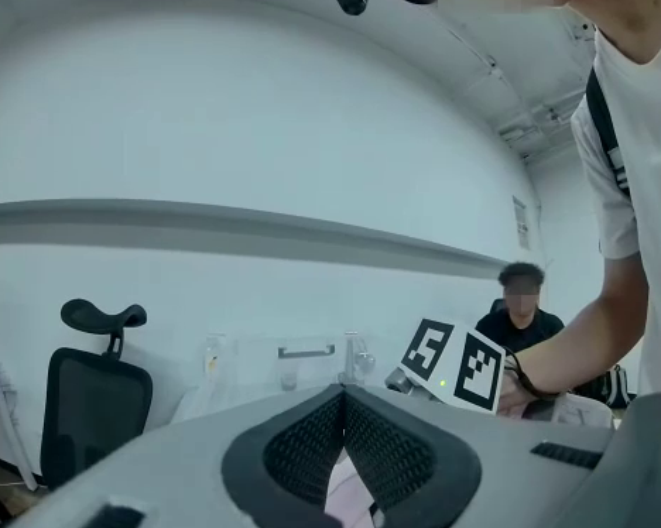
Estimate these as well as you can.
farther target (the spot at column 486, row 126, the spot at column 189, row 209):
The spot at column 486, row 126
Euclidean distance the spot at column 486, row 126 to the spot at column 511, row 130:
323 millimetres
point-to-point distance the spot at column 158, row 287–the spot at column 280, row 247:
551 millimetres
